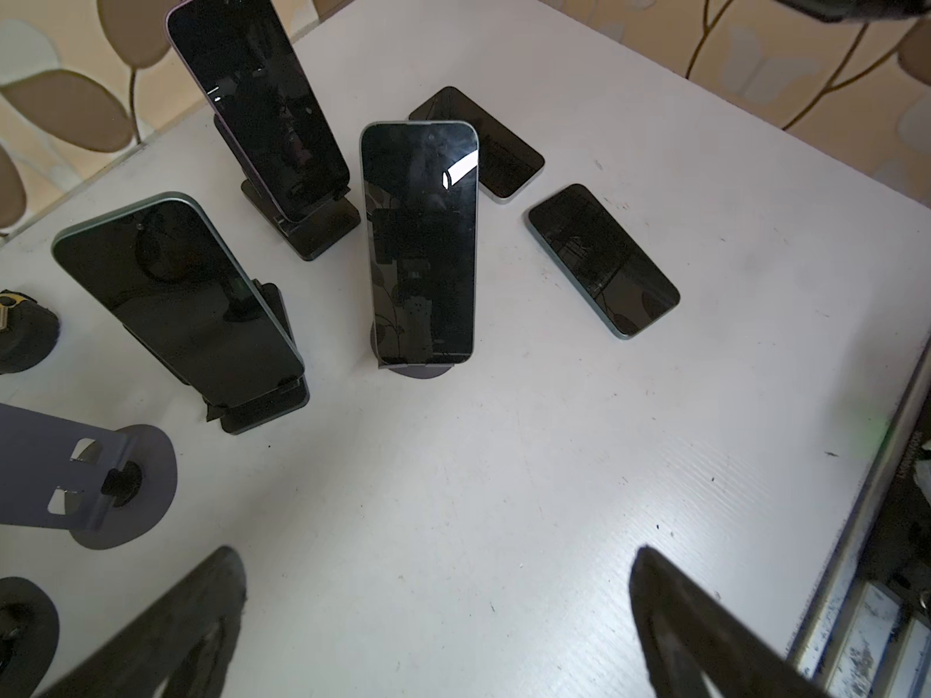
Which way, right or left, would I slide the gripper in a photo edit to move it away from the phone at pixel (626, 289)?
(A) left
(B) right
A
As seen from the camera, a string stretched from the phone to the gripper would run in which direction, left or right?
(A) left
(B) right
A
